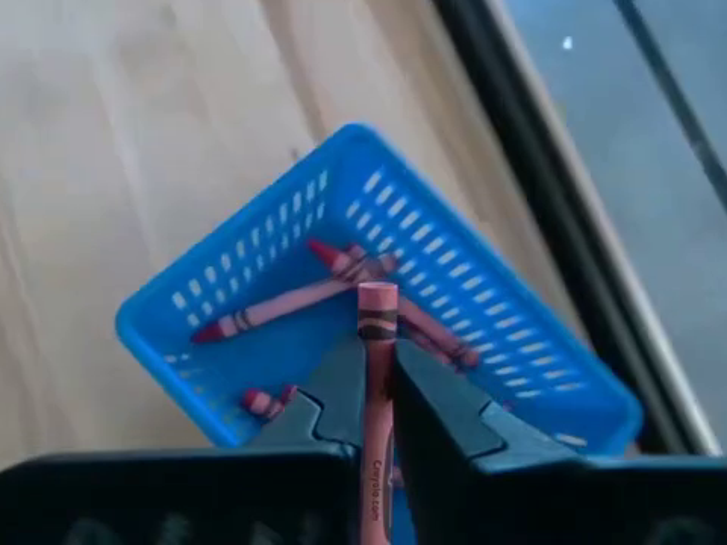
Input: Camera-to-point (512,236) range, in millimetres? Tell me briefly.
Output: The distance between the lens and point (512,236) is 256mm.
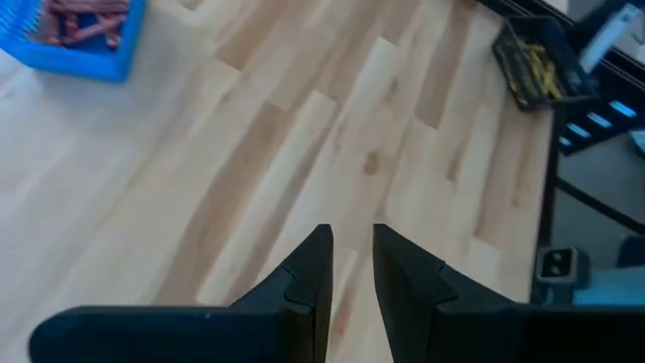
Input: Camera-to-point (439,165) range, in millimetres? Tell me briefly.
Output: The distance between the lens and point (439,165) is 437mm.
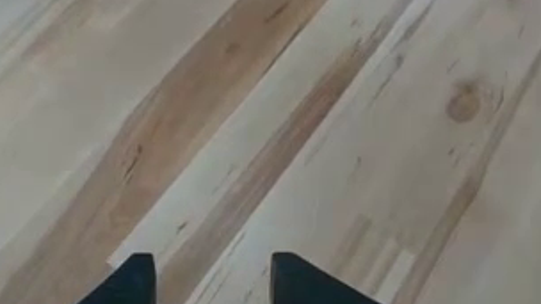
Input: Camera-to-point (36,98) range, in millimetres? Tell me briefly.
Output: The distance between the lens and point (36,98) is 303mm.
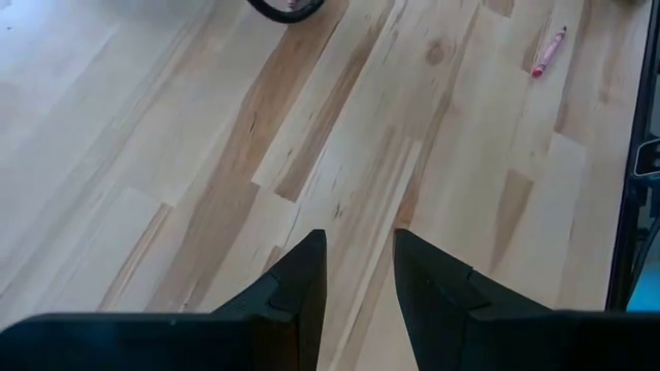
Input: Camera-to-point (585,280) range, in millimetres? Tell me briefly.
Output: The distance between the lens and point (585,280) is 328mm.
